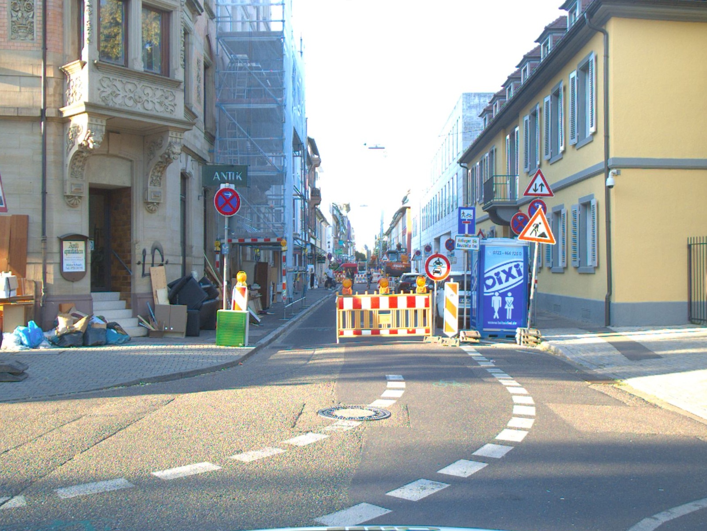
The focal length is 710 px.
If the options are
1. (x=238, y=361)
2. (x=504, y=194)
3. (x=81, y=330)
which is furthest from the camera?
(x=504, y=194)

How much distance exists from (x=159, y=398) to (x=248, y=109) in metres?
14.9

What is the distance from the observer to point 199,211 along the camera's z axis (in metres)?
20.2

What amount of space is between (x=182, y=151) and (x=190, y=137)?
10.6ft

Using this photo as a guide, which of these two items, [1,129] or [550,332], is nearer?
[1,129]

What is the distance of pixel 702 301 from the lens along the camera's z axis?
18.6 meters

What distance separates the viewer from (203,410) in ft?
25.9

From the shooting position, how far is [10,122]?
48.1 ft

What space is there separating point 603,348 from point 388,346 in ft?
13.9

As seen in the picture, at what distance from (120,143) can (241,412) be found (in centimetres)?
1006

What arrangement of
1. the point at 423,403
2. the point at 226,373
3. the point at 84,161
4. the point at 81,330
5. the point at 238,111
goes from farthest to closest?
the point at 238,111, the point at 84,161, the point at 81,330, the point at 226,373, the point at 423,403

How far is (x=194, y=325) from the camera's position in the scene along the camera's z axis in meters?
16.6

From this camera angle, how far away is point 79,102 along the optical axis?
14606 millimetres

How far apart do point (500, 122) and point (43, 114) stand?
21.8 meters

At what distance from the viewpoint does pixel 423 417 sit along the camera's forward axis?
7545 millimetres

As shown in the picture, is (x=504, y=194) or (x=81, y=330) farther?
(x=504, y=194)

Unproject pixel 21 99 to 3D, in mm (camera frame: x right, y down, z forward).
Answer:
(-6884, -3273, 14709)

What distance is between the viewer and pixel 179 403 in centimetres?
845

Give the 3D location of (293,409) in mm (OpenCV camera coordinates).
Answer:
(-669, 1541, 7997)

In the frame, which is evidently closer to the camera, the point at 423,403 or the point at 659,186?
the point at 423,403

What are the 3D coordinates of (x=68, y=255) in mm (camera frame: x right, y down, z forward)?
(-6030, -190, 15007)

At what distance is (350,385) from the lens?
378 inches

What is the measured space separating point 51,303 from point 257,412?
343 inches
